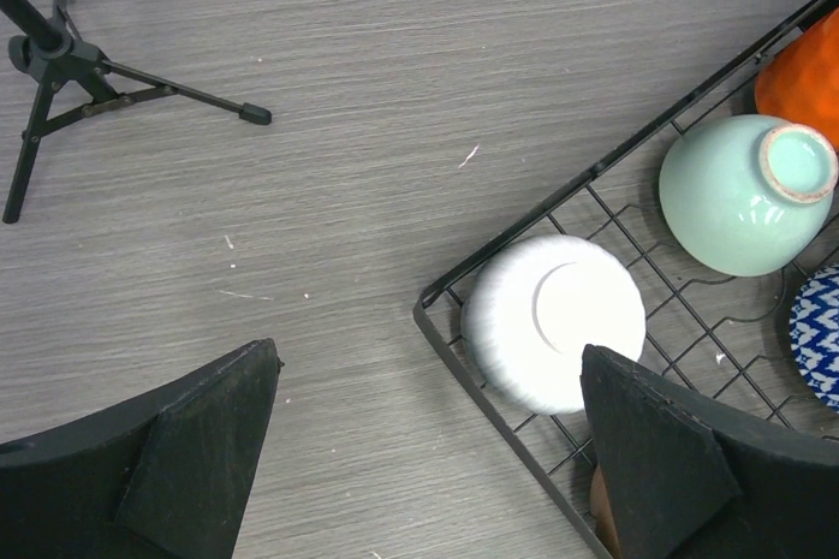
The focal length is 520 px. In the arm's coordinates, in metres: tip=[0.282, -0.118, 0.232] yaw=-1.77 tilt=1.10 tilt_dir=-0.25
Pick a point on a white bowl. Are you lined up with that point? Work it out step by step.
White bowl: at (554, 301)
Spot straight below the gripper: (398, 387)
Error right in the image ~ 0.082 m
Error up in the image ~ 0.043 m
Image right, in the arm's axes = (cos(yaw), sin(yaw)) = (cos(-1.77), sin(-1.77)) = (-0.198, -0.980)
Image up, in the arm's axes = (-sin(yaw), cos(yaw)) = (0.980, -0.198)
Move = error right * image right + error up * image up = 0.082 * (-0.198, -0.980) + 0.043 * (0.980, -0.198) = (0.026, -0.089) m
Target = tip + move = (0.282, -0.118) + (0.026, -0.089) = (0.308, -0.207) m
Distance to move = sqrt(0.026**2 + (-0.089)**2) = 0.093 m
Lined up (within 0.02 m)? 0.093 >= 0.02, so no
